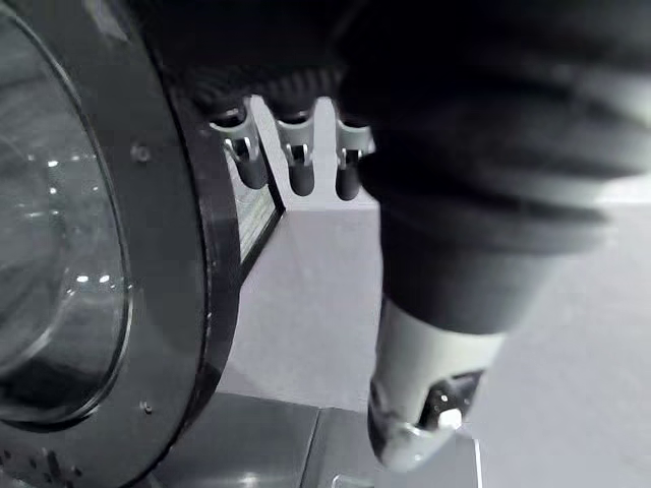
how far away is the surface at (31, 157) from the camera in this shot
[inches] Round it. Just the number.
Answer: 3
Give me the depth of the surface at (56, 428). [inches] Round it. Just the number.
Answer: 3
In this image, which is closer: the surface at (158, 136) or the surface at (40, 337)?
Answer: surface at (158, 136)
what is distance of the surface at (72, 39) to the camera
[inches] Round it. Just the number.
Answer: 3
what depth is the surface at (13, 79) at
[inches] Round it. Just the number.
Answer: 3
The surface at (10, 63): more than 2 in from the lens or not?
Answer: yes
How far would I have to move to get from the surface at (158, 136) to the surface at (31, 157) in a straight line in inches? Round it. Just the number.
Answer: 2
